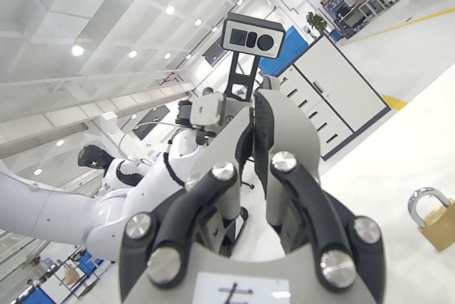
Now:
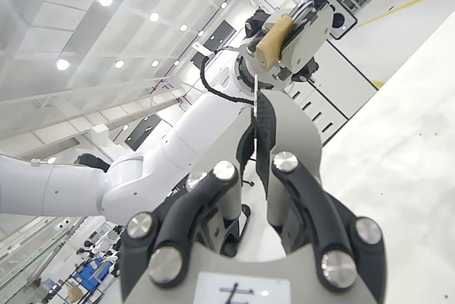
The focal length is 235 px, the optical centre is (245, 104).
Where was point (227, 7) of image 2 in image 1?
[243, 4]
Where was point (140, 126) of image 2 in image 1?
[148, 116]
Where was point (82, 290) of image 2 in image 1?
[79, 273]
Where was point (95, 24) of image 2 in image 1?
[111, 13]
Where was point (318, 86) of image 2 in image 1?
[326, 96]
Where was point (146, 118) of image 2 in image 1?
[155, 109]
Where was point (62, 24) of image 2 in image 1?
[79, 11]
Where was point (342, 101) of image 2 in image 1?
[347, 112]
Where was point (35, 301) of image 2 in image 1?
[33, 278]
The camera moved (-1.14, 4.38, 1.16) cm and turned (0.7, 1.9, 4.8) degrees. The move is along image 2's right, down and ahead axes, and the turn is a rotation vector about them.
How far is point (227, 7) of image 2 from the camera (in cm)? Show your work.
Match in image 1: (243, 4)
Lens distortion: small
Without the rotation = (243, 4) rotated by (-0.7, -1.9, -4.8) degrees = (227, 8)
Shift in y = 8 - 7 = 1 px, too small to triangulate
Depth by eye ≈ 600.4 cm
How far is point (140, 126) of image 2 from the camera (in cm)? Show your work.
Match in image 1: (148, 116)
Lens distortion: small
Without the rotation = (148, 116) rotated by (-0.7, -1.9, -4.8) degrees = (140, 128)
Shift in y = 128 - 126 = 2 px, too small to triangulate
Depth by eye ≈ 608.5 cm
